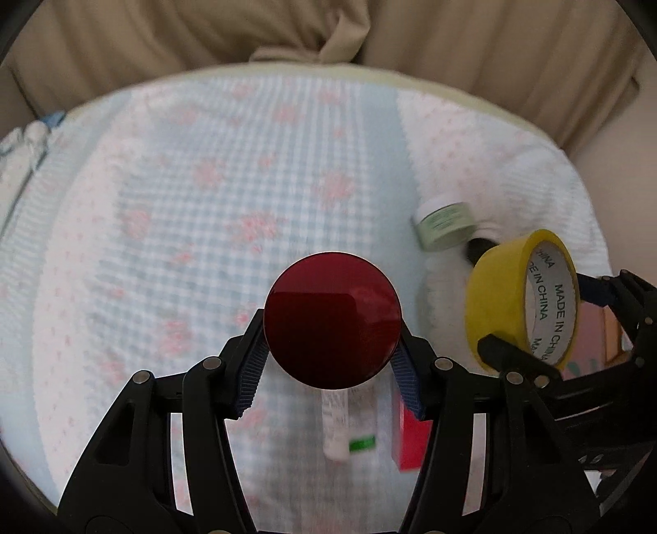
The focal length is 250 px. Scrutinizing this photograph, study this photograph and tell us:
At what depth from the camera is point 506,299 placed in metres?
0.099

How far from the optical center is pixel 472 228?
0.899 feet

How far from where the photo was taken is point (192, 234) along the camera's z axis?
0.945 ft

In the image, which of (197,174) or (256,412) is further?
(197,174)

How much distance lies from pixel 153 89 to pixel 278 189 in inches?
21.13

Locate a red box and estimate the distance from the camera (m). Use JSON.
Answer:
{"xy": [411, 439], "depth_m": 0.189}

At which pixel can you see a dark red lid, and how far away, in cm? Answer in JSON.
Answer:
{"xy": [332, 321], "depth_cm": 8.8}

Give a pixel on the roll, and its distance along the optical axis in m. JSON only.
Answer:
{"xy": [521, 299], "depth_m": 0.091}

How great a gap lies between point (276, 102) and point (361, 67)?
255mm

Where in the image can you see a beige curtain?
(329, 28)

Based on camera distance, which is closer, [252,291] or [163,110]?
[252,291]

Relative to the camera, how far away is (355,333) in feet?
0.286

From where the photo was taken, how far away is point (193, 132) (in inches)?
14.26

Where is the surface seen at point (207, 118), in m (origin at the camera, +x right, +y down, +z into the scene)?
(-0.224, -0.261, 0.378)

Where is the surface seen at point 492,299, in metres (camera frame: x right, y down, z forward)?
(0.087, 0.022, 0.111)

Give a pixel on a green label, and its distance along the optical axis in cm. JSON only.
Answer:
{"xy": [363, 443], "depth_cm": 21.4}

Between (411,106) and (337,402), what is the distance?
1.792 feet

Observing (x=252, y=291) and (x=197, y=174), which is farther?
(x=197, y=174)

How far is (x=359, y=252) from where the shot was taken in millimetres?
301

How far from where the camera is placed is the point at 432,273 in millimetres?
302

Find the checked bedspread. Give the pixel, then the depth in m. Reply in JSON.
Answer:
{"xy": [205, 185], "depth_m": 0.319}

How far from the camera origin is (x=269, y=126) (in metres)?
0.377

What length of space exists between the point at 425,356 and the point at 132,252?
0.357 metres
